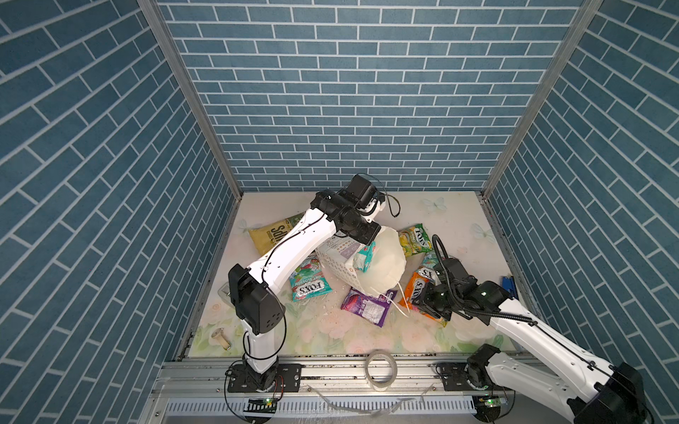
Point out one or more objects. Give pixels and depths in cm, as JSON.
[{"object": "small beige spool", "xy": [218, 334], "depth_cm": 81.2}, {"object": "clear tape roll", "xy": [380, 384], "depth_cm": 70.8}]
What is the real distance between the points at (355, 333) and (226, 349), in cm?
39.9
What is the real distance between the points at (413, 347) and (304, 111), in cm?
88.4
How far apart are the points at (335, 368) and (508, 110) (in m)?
1.070
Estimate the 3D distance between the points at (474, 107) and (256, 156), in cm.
88.5
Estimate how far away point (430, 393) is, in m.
0.731
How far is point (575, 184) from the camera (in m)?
0.779
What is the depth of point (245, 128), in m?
1.011
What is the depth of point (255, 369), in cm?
62.5
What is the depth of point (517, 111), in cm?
96.3
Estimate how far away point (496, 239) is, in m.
1.086
